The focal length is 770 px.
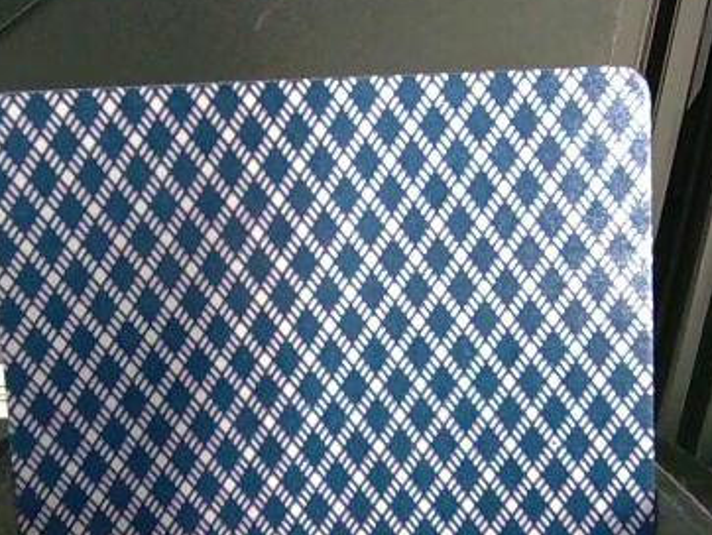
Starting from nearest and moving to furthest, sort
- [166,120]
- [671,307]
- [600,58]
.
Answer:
1. [166,120]
2. [600,58]
3. [671,307]

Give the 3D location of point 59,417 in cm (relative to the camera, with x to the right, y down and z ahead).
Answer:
(-3.0, 1.5, 7.8)

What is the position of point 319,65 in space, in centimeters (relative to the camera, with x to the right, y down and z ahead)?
(-1.1, -6.3, 23.5)

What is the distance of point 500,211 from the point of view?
7.6cm

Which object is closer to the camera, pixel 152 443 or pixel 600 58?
pixel 152 443

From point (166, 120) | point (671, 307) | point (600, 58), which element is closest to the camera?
point (166, 120)

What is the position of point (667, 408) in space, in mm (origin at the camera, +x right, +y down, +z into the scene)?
(99, 44, 252)

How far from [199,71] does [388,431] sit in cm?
18.4

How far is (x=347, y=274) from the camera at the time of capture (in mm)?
76

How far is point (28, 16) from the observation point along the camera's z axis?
0.236 meters

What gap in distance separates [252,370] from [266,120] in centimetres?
2.5

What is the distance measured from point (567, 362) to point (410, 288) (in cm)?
1.8

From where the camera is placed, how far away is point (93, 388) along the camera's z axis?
7.7 cm

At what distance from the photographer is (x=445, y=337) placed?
0.254 ft

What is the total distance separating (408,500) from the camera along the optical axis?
0.080 metres

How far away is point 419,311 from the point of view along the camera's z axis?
0.077 m

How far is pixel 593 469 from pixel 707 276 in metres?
0.184

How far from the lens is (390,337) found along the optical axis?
7.7cm

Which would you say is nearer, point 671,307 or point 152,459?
point 152,459

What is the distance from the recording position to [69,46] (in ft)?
0.778

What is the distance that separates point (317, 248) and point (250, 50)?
6.88 inches

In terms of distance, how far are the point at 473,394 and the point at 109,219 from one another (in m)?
0.040

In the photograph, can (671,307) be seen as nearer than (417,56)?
No
